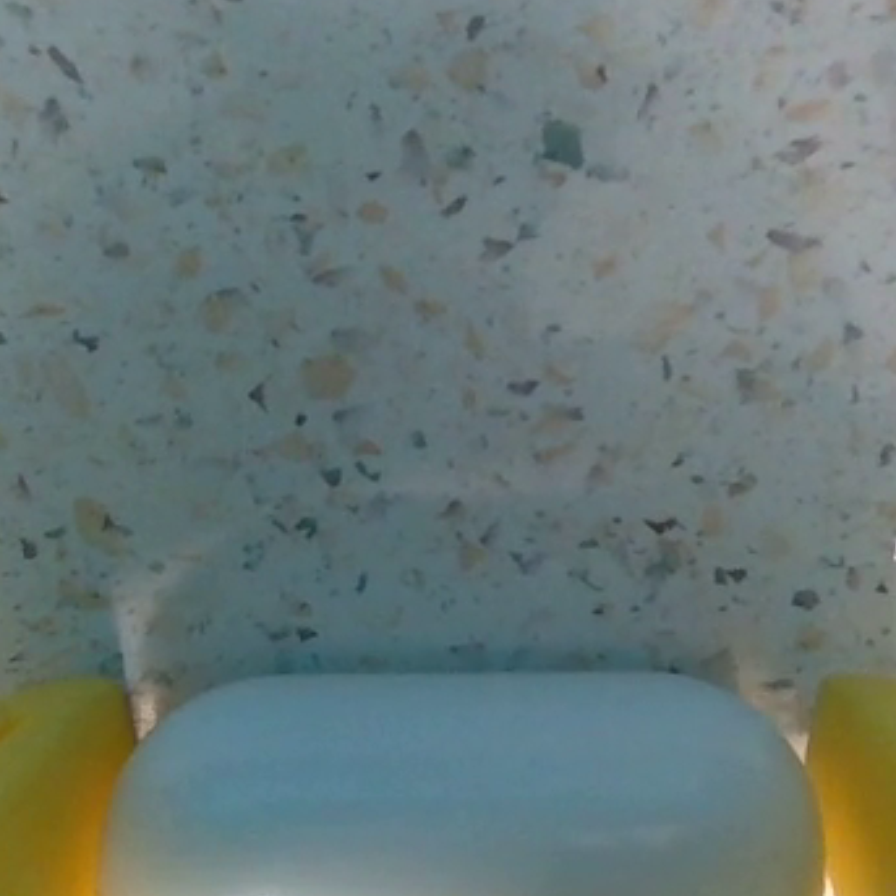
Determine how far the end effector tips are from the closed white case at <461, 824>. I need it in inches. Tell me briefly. Looks like 0.8in.
